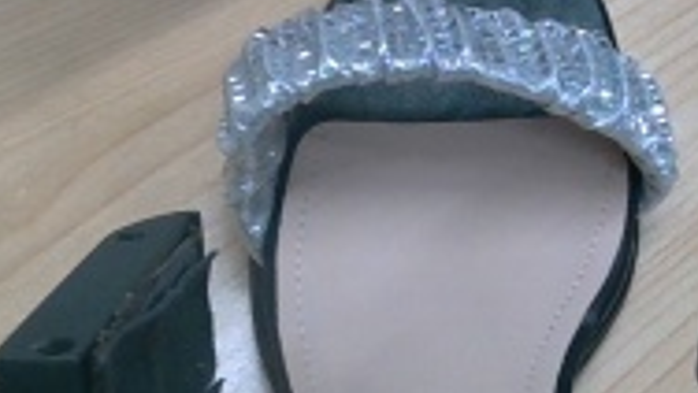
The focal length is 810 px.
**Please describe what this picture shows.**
The picture shows a dark-edged sandal with a pale pinkish insole and a sparkling silver strap on a light wood-grain surface, with a dark, rough-edged object at the lower left.

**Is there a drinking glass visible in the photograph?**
No, there is not.

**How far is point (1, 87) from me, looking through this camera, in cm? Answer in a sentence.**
I'd estimate 20.0 cm.

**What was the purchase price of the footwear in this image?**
The purchase price cannot be determined from the photograph.

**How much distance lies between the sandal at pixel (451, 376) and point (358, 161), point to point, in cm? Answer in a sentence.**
The distance is about 5.5 cm.

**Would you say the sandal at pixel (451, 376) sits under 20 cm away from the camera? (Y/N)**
Y

